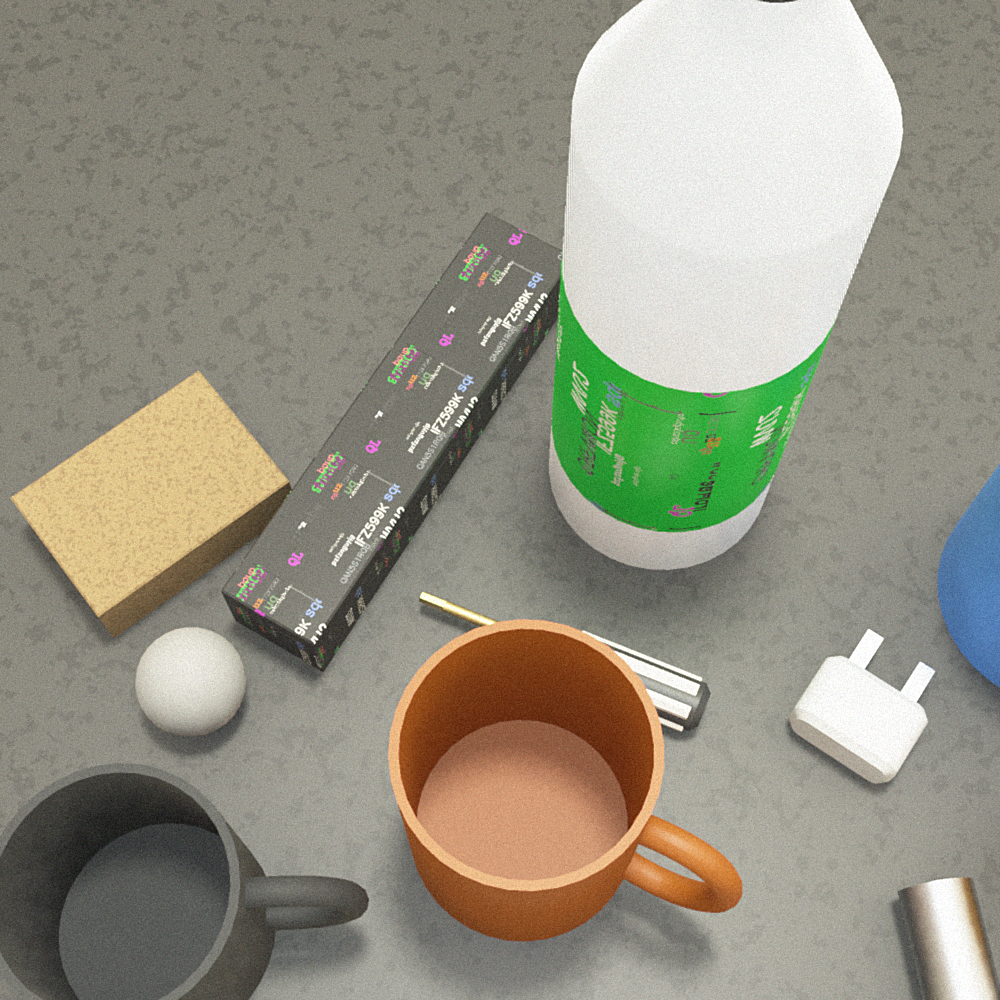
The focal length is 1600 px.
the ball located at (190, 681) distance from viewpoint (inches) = 22
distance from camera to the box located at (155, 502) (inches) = 24
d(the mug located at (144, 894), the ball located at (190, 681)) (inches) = 3
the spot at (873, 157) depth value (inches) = 16
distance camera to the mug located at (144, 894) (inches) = 23
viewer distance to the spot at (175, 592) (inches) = 24
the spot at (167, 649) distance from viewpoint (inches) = 23
